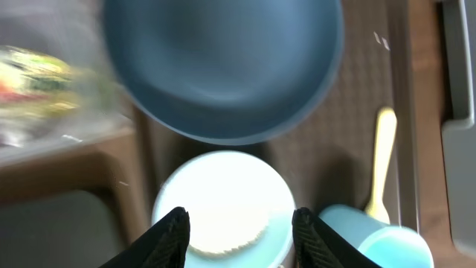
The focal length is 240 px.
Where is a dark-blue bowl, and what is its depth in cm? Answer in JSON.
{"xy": [225, 63], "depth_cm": 24.6}
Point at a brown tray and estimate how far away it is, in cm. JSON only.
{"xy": [320, 155], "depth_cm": 26.9}
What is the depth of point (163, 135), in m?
0.240
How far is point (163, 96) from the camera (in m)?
0.227
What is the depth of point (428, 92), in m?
0.291
